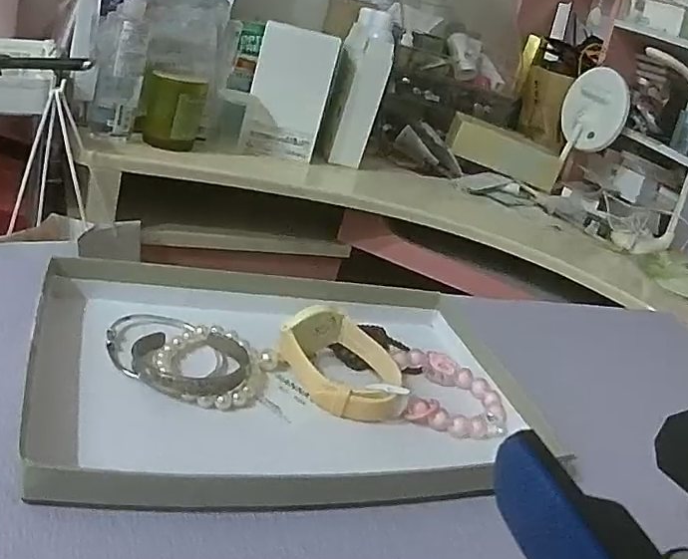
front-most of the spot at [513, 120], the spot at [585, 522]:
spot at [585, 522]
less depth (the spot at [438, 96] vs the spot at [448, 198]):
spot at [448, 198]
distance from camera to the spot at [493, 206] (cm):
96.9
